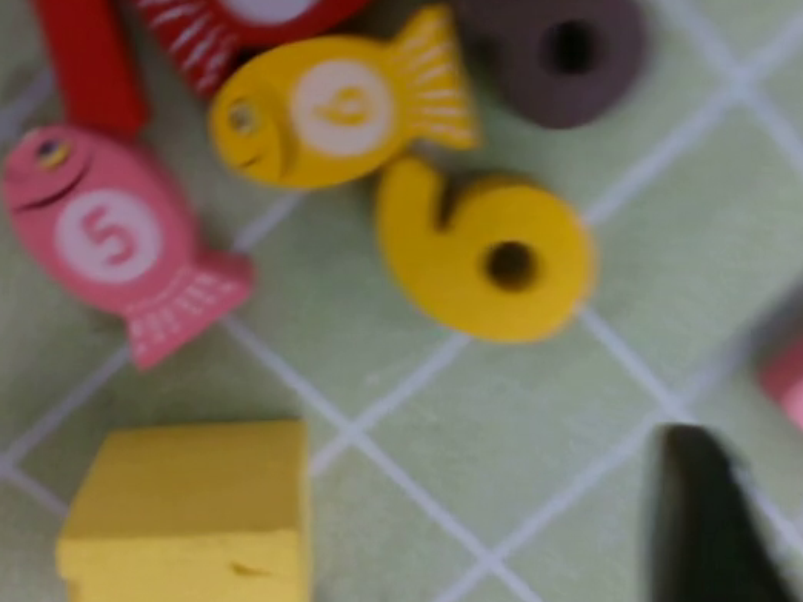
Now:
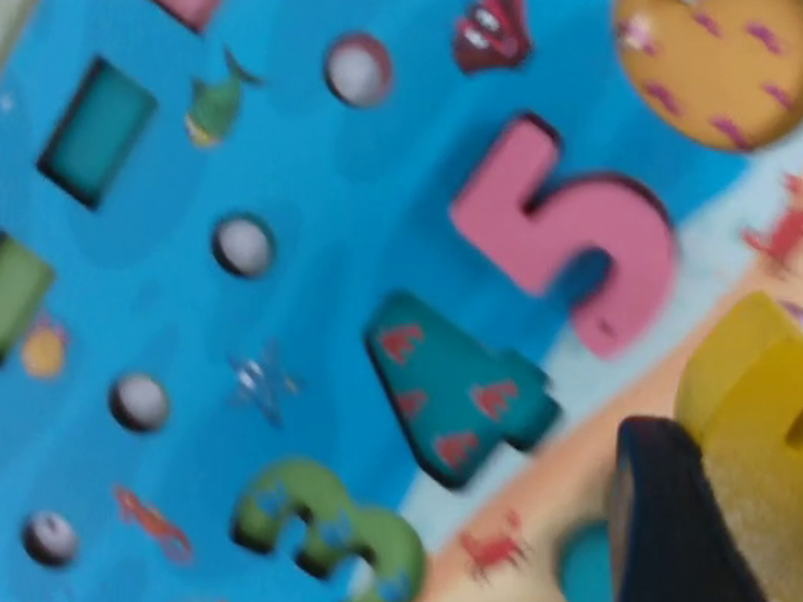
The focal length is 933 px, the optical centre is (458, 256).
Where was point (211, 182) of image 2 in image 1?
out of view
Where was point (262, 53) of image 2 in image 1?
out of view
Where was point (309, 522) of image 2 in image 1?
out of view
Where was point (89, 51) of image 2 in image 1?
out of view
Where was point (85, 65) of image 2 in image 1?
out of view
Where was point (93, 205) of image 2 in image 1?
out of view
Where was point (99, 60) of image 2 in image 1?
out of view
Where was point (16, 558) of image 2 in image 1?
out of view
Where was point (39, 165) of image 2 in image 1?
out of view
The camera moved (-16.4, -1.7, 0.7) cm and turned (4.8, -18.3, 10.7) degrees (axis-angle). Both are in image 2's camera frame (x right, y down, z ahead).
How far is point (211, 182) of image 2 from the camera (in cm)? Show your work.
Match in image 1: out of view, so can't triangulate
Depth by eye ≈ 16.5 cm
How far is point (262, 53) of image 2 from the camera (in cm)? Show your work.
Match in image 1: out of view, so can't triangulate
Depth by eye ≈ 16.0 cm
